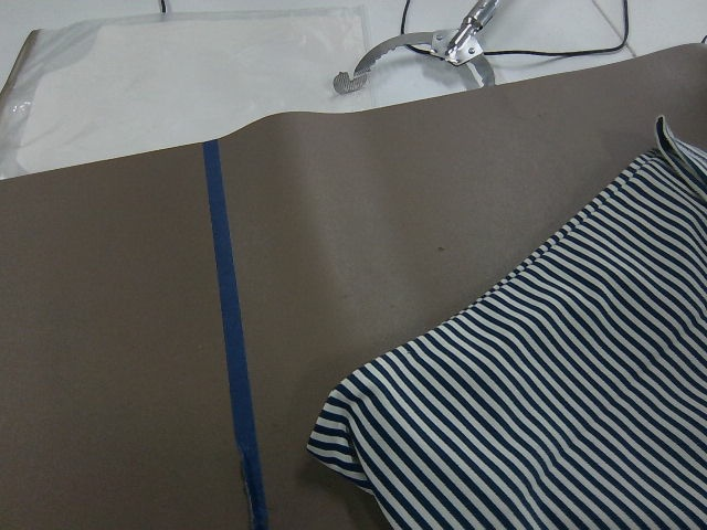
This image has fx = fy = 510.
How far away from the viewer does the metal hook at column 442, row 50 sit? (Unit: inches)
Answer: 19.6
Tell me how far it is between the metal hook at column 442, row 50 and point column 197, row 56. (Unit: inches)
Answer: 9.6
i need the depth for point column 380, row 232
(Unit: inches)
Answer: 11.7
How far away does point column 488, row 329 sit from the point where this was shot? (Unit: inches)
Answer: 9.8
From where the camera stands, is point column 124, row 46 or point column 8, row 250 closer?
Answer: point column 8, row 250
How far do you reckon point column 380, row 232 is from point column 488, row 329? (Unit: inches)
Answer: 3.4
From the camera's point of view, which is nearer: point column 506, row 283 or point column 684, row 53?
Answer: point column 506, row 283
